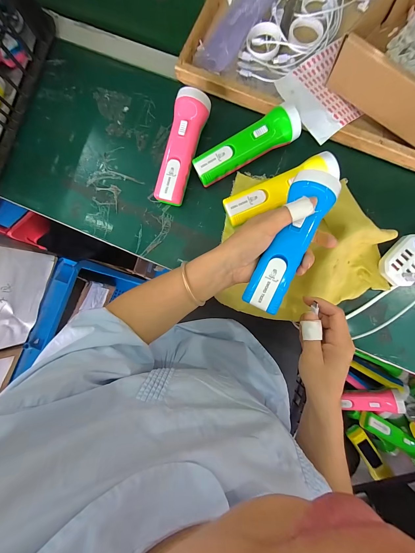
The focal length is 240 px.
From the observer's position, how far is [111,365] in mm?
247

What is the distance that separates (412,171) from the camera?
36.2cm

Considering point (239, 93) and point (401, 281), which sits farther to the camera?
point (239, 93)

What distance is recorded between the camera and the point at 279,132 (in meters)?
0.338

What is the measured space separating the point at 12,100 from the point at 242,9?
15.41 inches

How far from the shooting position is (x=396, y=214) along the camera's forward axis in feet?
1.247

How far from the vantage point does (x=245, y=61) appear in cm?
38.1

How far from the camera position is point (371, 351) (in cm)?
35.2

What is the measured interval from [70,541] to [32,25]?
62.6 cm

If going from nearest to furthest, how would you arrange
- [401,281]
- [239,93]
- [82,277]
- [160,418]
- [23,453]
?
[23,453] < [160,418] < [401,281] < [239,93] < [82,277]

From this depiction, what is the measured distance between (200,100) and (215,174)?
11.1cm

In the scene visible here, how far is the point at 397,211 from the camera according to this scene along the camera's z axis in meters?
0.379

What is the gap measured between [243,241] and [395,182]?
30.7 cm

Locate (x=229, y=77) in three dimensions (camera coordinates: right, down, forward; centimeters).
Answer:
(3.6, -31.9, 37.9)

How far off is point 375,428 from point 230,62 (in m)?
0.808

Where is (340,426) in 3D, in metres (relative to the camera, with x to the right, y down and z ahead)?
(0.168, 0.190, 0.299)

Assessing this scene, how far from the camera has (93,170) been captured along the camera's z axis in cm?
39.2

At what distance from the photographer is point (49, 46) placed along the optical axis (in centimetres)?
40.3

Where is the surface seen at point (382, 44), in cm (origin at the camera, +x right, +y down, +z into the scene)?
(27.2, -36.1, 36.7)

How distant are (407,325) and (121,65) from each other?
2.038 feet

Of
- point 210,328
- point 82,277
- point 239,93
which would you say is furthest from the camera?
point 82,277

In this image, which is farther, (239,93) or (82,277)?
(82,277)

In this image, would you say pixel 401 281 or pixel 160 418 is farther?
pixel 401 281
